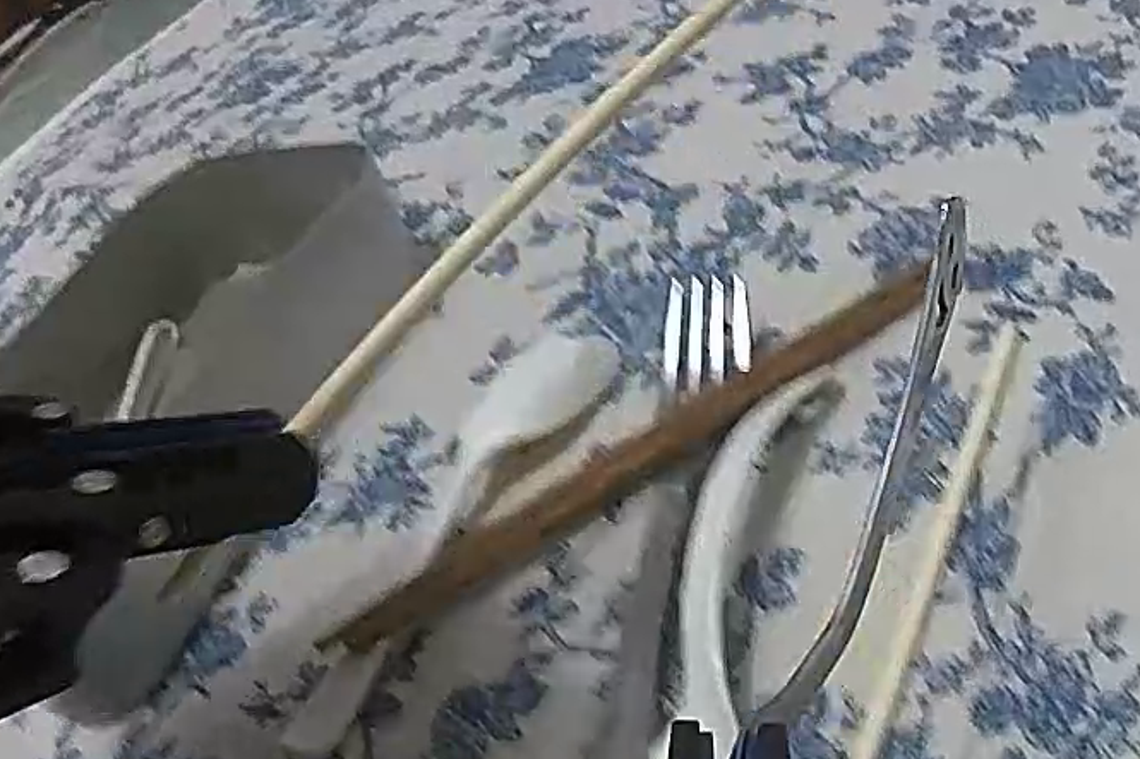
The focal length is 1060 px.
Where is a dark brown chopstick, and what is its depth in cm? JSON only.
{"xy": [623, 466], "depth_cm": 27.3}
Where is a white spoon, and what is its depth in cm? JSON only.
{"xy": [556, 382], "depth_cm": 29.4}
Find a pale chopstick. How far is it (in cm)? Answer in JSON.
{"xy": [1003, 358], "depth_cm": 27.7}
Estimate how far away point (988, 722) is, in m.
0.215
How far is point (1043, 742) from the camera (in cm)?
20.9
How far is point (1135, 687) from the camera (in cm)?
21.2
